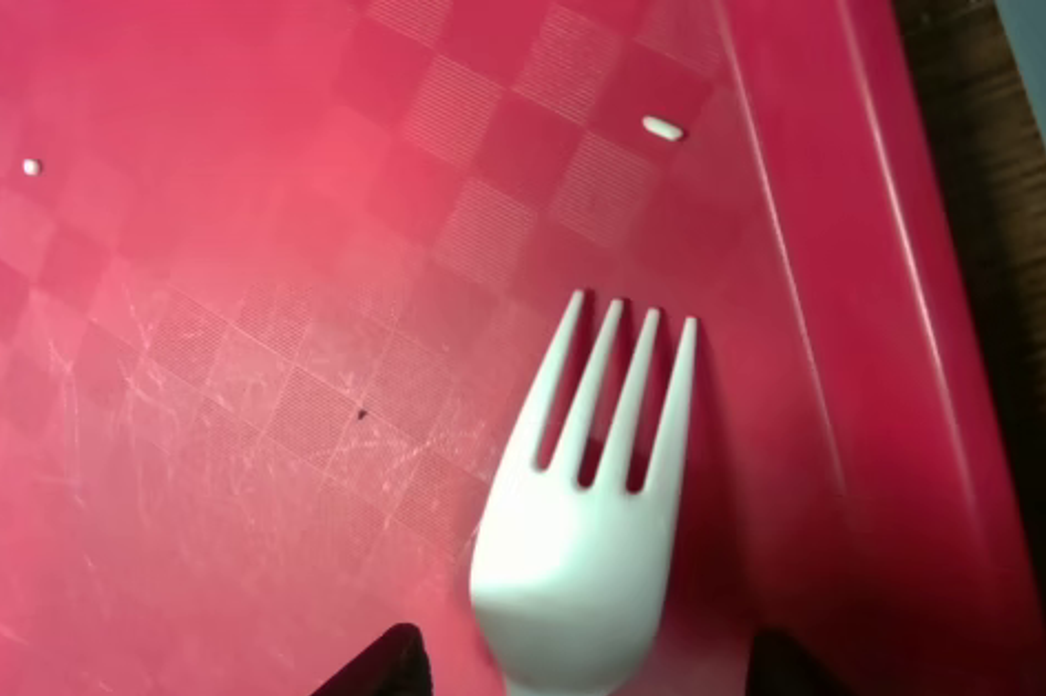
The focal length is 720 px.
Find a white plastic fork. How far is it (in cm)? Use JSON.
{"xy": [584, 509], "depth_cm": 9.2}
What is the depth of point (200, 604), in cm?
12.1
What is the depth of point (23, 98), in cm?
12.0
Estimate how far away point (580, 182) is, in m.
0.098
